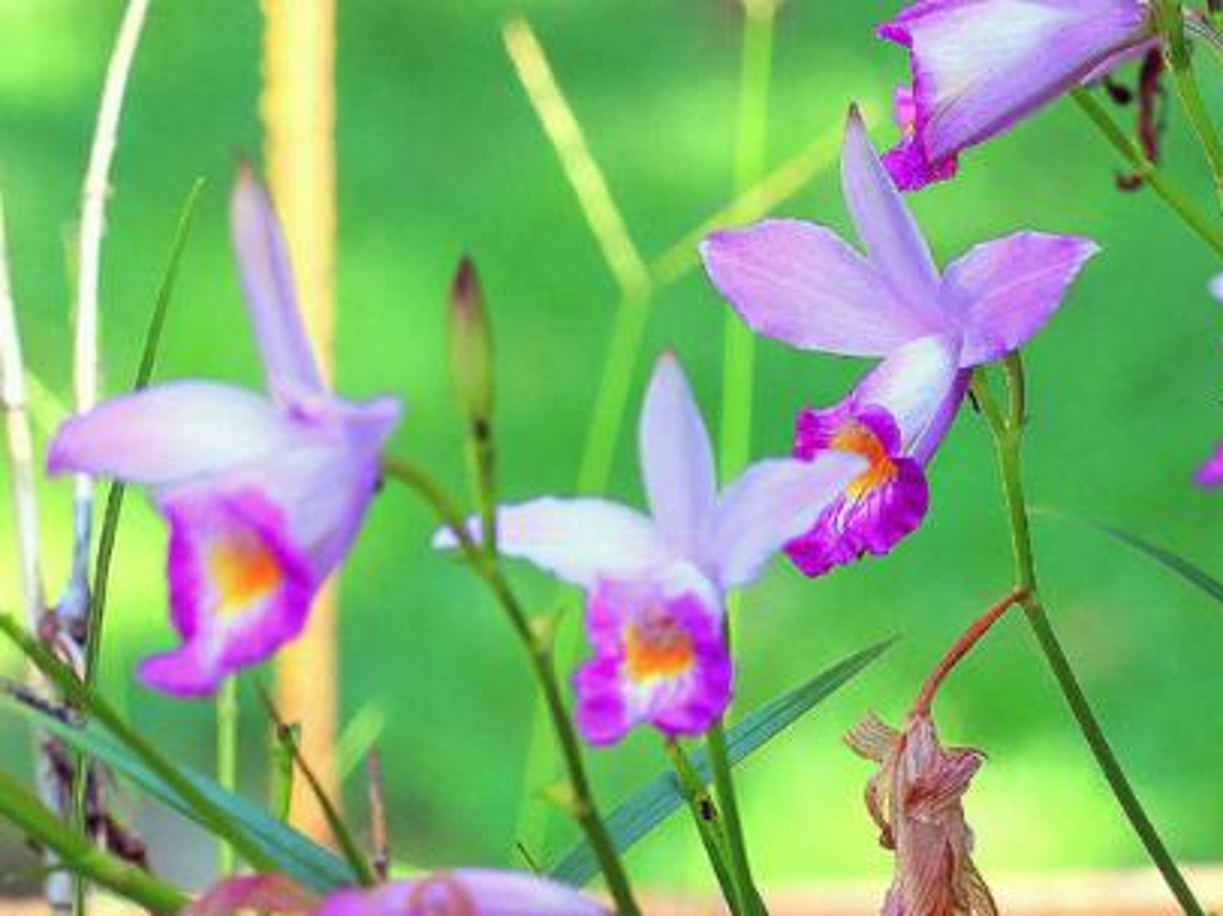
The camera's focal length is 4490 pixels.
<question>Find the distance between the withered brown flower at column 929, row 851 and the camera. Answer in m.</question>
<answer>Looks like 0.712 metres.</answer>
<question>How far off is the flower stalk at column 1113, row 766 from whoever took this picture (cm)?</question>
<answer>The depth is 70.3 centimetres.</answer>
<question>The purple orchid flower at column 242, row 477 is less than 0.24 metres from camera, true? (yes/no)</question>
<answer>No.</answer>
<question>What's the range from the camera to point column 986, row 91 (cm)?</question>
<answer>That's 70.4 centimetres.</answer>
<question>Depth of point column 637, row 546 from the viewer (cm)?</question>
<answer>63.4 centimetres from the camera.</answer>
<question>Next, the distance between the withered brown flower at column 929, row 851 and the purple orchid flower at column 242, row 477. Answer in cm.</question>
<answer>Somewhere around 16.4 centimetres.</answer>
